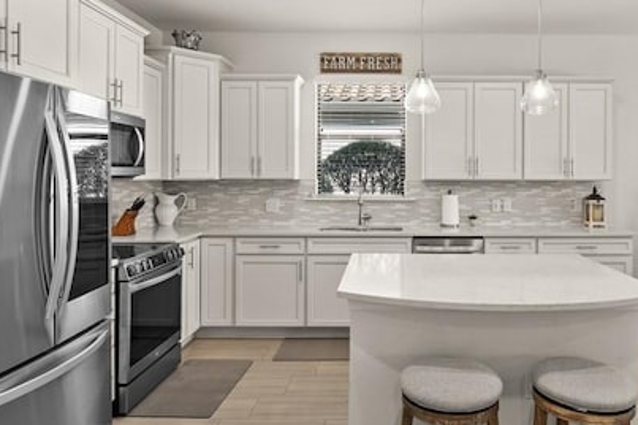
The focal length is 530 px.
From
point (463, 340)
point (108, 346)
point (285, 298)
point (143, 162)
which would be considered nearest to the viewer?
point (463, 340)

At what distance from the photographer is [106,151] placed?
8.50 feet

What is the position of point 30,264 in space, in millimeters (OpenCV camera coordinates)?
(-1005, 174, 2046)

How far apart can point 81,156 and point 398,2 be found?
269cm

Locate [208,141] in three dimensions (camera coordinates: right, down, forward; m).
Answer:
(-0.93, -0.61, 4.66)

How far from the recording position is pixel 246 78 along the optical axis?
4686 millimetres

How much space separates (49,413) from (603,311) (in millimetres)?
2242

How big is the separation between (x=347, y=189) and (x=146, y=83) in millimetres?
1961

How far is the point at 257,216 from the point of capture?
5.10 m

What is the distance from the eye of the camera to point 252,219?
5.11 meters

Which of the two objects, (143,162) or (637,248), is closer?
(143,162)

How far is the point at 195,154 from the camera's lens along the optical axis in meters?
4.59

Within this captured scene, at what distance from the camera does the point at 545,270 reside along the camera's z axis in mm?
2513

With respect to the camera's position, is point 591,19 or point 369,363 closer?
point 369,363

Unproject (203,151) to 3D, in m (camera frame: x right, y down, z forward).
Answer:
(-0.96, -0.53, 4.64)

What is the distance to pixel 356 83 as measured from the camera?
4.98m

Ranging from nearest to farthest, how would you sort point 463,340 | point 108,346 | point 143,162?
1. point 463,340
2. point 108,346
3. point 143,162

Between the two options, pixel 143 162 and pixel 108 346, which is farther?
pixel 143 162

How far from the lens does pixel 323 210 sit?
199 inches

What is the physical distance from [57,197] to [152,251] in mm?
1434

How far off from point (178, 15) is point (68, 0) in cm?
202

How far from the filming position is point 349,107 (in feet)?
16.5

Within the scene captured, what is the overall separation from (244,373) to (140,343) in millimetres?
784
